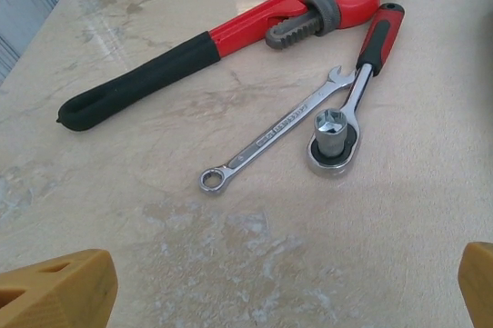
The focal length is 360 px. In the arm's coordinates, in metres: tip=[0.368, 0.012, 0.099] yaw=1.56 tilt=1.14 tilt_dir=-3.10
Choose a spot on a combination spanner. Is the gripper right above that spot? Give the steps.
Combination spanner: at (276, 131)
Spot straight below the gripper: (304, 324)
Offset right in the image ≈ -0.013 m
Offset up in the image ≈ 0.109 m
Image right, in the arm's axes = (cos(yaw), sin(yaw)) = (cos(1.56), sin(1.56)) = (0.011, 1.000)
Image up, in the arm's axes = (-sin(yaw), cos(yaw)) = (-1.000, 0.011)
Move = offset right × image right + offset up × image up = -0.013 × (0.011, 1.000) + 0.109 × (-1.000, 0.011) = (-0.109, -0.012) m
Target = tip + move = (0.368, 0.012) + (-0.109, -0.012) = (0.259, 0.000) m
Distance to move = √((-0.109)² + (-0.012)²) = 0.110 m
Lined up (within 0.02 m)? 0.110 ≥ 0.02, so no
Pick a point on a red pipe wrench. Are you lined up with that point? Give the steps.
Red pipe wrench: at (239, 39)
Spot straight below the gripper: (304, 324)
Offset right in the image ≈ -0.041 m
Offset up in the image ≈ 0.192 m
Image right, in the arm's axes = (cos(yaw), sin(yaw)) = (cos(1.56), sin(1.56)) = (0.011, 1.000)
Image up, in the arm's axes = (-sin(yaw), cos(yaw)) = (-1.000, 0.011)
Move = offset right × image right + offset up × image up = -0.041 × (0.011, 1.000) + 0.192 × (-1.000, 0.011) = (-0.192, -0.039) m
Target = tip + move = (0.368, 0.012) + (-0.192, -0.039) = (0.176, -0.027) m
Distance to move = √((-0.192)² + (-0.039)²) = 0.196 m
Lined up (within 0.02 m)? 0.196 ≥ 0.02, so no
